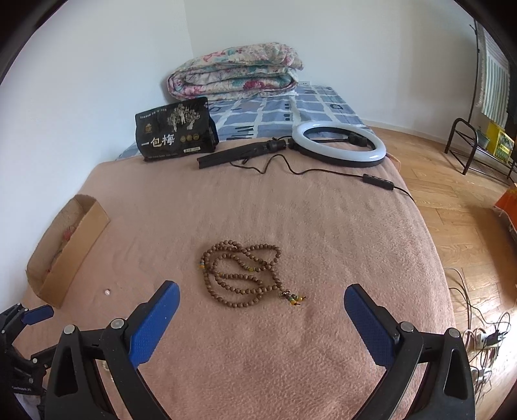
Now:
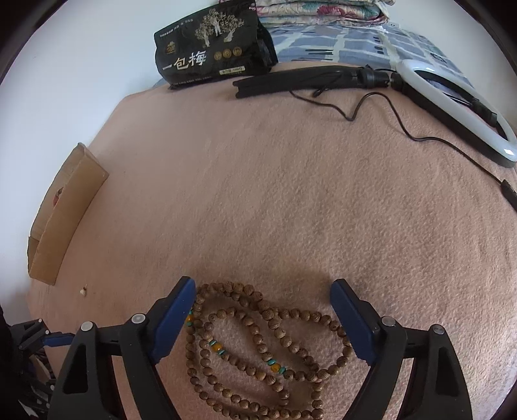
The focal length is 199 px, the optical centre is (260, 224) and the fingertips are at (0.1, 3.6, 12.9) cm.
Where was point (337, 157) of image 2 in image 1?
[257, 192]
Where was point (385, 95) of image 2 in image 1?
[282, 155]
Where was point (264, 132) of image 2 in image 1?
[220, 186]
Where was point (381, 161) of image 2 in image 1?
[279, 189]
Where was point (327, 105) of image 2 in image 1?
[250, 168]
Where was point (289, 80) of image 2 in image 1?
[228, 155]
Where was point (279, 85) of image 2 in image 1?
[223, 159]
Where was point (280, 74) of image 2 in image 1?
[223, 152]
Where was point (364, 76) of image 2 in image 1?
[271, 145]
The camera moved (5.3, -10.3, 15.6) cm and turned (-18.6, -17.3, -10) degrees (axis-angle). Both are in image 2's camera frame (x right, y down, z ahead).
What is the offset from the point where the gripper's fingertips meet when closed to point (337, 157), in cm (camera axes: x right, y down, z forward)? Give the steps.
In image 1: (257, 192)
Lens distortion: too large to triangulate
Depth ≈ 15.1 cm
Right of the camera ≈ 6.4 cm
Down from the camera ≈ -5.6 cm
From the fingertips = (right, down, depth) − fingertips = (6.4, -5.6, 15.1) − (0.1, 3.6, 12.9) = (6.3, -9.2, 2.2) cm
Is that point where the fingertips would close? no
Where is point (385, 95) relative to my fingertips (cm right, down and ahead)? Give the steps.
In image 1: (282, 155)
Lens distortion: too large to triangulate
Depth ≈ 15.8 cm
Right of the camera ≈ 14.5 cm
Down from the camera ≈ -14.8 cm
From the fingertips = (right, down, depth) − fingertips = (14.5, -14.8, 15.8) − (0.1, 3.6, 12.9) = (14.4, -18.4, 2.9) cm
Is that point where the fingertips would close? no
